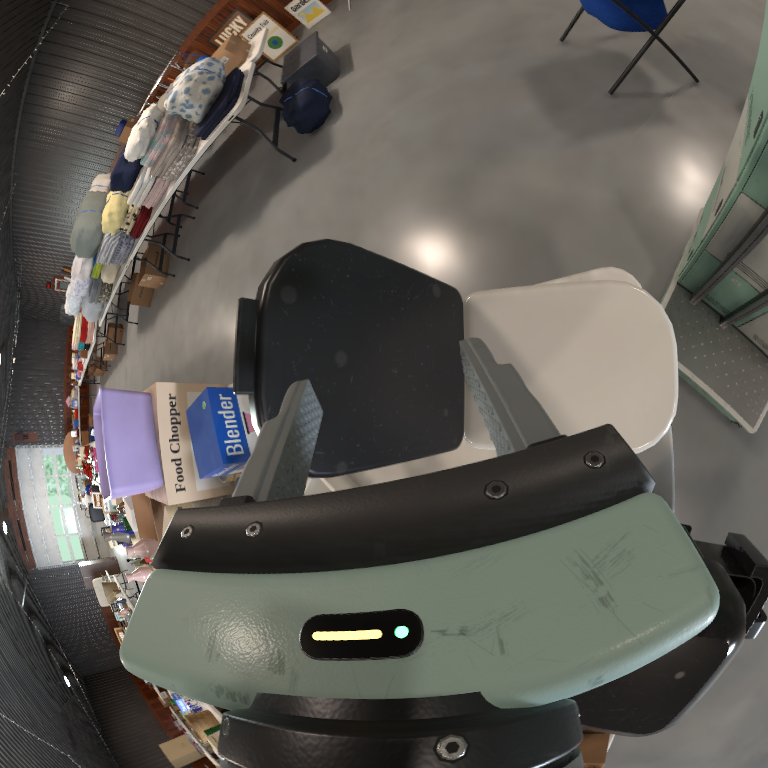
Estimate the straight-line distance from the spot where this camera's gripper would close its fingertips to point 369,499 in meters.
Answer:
0.093

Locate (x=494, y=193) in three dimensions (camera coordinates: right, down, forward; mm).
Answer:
(528, -910, 1345)

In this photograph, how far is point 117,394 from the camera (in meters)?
0.857

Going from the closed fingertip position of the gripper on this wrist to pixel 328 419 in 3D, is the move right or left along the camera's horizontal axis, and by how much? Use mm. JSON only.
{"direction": "left", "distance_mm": 40}

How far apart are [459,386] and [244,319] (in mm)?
234

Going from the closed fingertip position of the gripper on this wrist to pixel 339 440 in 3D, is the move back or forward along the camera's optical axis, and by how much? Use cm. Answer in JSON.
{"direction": "forward", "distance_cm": 7.9}

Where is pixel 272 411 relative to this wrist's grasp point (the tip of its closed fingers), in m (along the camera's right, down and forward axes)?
(-0.070, 0.020, 0.042)

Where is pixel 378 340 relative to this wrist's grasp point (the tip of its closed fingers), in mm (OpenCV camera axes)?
(-6, -32, 108)

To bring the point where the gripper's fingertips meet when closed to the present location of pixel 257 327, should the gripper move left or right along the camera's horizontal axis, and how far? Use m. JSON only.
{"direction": "left", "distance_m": 0.079}

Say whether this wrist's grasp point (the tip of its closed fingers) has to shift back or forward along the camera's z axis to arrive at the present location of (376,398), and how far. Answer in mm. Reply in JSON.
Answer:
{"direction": "forward", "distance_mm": 106}

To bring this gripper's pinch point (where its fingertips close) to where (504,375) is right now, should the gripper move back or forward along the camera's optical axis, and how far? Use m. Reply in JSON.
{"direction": "back", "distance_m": 0.044}

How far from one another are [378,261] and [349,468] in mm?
166

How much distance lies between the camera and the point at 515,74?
1.213 metres

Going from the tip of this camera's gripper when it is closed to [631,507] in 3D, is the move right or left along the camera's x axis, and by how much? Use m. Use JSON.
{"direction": "right", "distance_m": 0.040}

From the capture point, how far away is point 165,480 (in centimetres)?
90.7

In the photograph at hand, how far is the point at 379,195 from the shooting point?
5.671ft

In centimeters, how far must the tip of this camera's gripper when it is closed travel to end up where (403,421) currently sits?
13.4

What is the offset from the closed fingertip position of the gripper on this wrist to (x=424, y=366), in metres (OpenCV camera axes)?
(0.036, -0.013, 0.150)

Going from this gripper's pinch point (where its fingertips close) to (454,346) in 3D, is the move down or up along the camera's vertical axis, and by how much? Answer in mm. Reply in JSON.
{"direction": "up", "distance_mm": 37}

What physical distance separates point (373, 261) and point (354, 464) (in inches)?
6.33
